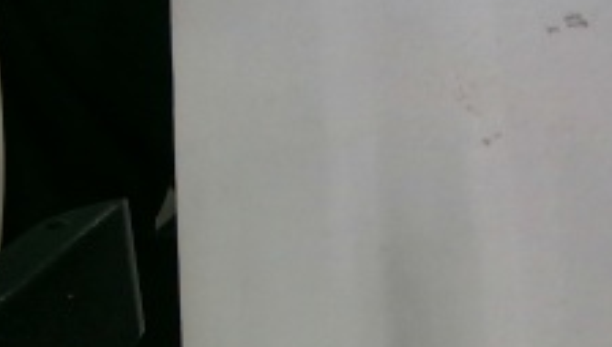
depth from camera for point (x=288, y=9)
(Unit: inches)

9.7in

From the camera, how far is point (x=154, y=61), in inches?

14.7in

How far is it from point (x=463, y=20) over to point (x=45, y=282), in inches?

7.7in

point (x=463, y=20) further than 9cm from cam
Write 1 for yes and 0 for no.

1

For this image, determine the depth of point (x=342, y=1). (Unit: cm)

24.2cm

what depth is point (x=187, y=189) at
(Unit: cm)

23.4cm

